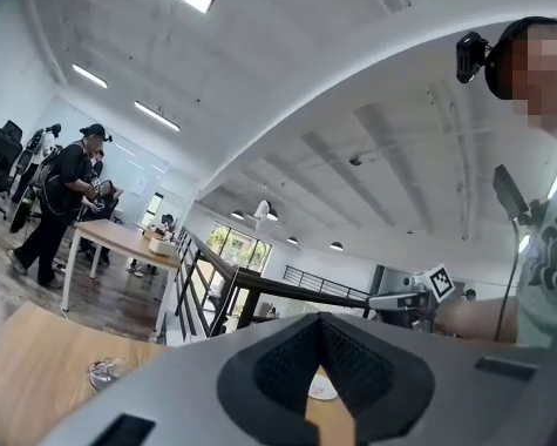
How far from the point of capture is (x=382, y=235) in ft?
19.912

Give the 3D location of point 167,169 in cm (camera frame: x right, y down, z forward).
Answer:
(-296.8, -137.6, 438.7)

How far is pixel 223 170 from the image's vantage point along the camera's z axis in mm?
2949

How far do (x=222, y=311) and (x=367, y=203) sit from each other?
16.256 feet

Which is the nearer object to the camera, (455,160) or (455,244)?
(455,160)

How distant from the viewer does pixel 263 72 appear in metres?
2.354

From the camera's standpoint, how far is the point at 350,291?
6341 mm

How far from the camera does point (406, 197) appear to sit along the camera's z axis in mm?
3807

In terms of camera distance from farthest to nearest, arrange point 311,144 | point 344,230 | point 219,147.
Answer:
point 344,230 → point 219,147 → point 311,144

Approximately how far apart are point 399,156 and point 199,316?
3.684m

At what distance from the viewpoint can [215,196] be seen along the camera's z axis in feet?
25.120

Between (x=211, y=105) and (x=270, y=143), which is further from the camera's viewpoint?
(x=211, y=105)

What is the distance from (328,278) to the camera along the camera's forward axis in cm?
722.3

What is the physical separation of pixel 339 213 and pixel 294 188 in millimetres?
1887

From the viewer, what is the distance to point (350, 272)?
6.691m

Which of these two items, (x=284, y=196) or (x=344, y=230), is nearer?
(x=284, y=196)

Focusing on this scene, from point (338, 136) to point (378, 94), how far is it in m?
2.556

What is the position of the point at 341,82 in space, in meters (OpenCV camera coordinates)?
(0.323, -0.805, 0.808)

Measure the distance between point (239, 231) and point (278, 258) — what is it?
2.226m

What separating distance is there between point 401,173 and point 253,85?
3.259 meters

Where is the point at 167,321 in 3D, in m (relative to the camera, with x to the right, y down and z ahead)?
(-1.222, 1.017, 1.668)

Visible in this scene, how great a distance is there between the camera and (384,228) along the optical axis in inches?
241.32

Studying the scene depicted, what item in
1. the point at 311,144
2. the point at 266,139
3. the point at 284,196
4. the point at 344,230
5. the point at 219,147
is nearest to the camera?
the point at 266,139
